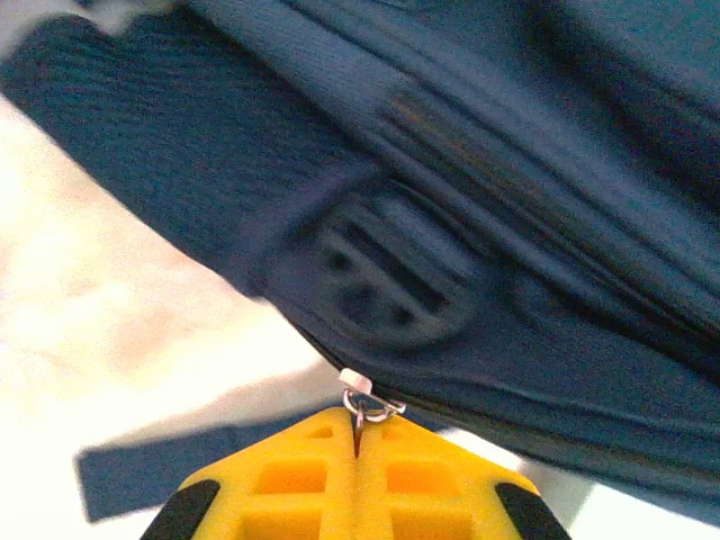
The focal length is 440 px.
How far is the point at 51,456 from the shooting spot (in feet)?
0.502

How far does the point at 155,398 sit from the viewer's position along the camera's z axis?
0.522ft

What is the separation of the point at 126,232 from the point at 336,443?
0.125 meters

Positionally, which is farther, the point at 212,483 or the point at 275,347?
the point at 275,347

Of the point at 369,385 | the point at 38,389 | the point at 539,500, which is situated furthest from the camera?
the point at 38,389

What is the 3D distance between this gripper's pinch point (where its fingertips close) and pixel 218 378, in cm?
8.5

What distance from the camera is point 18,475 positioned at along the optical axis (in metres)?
0.151

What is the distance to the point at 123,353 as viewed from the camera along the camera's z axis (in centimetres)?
15.8

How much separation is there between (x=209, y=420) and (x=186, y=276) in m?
0.054

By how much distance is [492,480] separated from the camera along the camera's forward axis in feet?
0.209

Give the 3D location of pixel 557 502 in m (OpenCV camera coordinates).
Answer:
(0.077, 0.086, 0.165)

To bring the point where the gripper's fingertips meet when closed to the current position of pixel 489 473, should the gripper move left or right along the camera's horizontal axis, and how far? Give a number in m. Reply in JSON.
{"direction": "right", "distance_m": 0.020}

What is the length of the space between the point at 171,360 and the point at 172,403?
0.015m

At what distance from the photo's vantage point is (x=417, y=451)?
7.3 centimetres

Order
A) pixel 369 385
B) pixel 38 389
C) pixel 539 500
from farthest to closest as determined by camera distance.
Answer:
pixel 38 389 > pixel 369 385 > pixel 539 500

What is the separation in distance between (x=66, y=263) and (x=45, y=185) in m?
0.029

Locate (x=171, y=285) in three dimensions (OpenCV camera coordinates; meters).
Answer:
(-0.066, 0.004, 0.162)

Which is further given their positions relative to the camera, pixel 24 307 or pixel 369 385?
pixel 24 307

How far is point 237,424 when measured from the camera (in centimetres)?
16.3

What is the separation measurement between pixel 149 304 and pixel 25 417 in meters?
0.057

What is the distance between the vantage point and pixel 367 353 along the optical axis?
0.094 meters

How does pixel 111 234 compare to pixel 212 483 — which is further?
pixel 111 234

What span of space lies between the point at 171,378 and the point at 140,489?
1.60 inches

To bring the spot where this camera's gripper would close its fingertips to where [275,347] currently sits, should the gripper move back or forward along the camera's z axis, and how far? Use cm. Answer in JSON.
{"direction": "forward", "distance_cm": 7.3}

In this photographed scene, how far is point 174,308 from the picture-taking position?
6.36 inches

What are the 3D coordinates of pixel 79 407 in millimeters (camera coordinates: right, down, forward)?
(-97, 48, 155)

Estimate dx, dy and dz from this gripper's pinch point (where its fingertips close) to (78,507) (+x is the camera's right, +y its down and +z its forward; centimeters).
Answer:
(-9.7, 4.8, 6.0)
